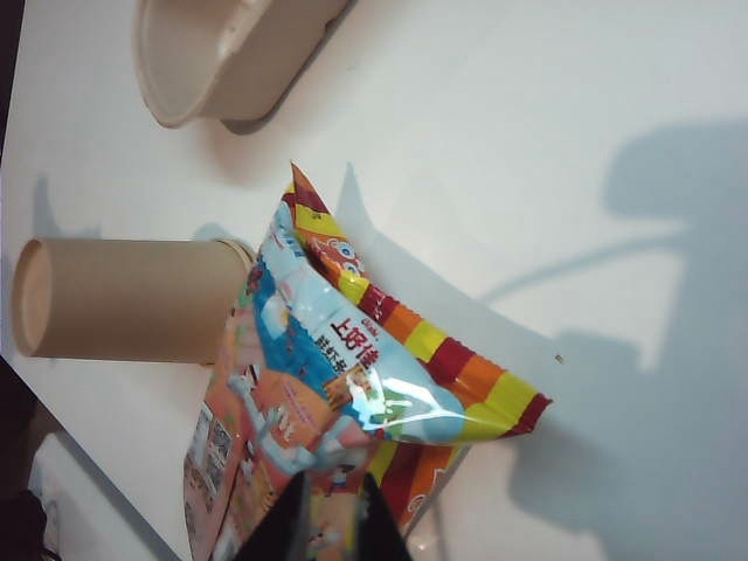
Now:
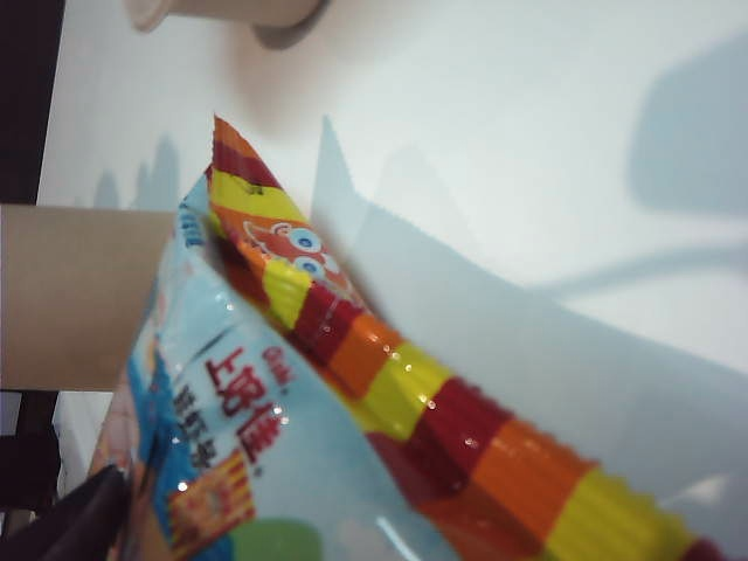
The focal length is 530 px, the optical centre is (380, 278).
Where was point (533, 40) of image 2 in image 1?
[398, 114]
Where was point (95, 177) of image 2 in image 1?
hidden
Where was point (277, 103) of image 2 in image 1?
[250, 166]
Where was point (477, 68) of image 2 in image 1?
[373, 130]
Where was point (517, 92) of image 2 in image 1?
[394, 139]
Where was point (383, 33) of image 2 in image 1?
[319, 118]
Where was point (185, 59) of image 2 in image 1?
[163, 149]
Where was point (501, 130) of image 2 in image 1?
[390, 157]
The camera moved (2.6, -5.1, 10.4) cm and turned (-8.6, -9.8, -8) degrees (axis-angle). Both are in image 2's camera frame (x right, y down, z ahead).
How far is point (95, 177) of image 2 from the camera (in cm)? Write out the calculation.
Match in image 1: hidden, so can't triangulate
Estimated depth ≈ 38.2 cm
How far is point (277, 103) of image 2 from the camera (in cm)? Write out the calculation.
Match in image 1: (250, 166)
Lens distortion: small
Without the rotation = (250, 166) rotated by (8.6, 9.8, 8) degrees = (362, 72)
Disparity in x = 362 - 277 = 85 px
Pixels from centre = 362 - 380 = -18 px
Depth = (focal length × move right - pixels from centre × move ahead) / disparity = (530 × 2.6 - (-18) × 10.4) / 85 = (1378 - (-187.2)) / 85 = 1565.2 / 85 = 18.4 cm
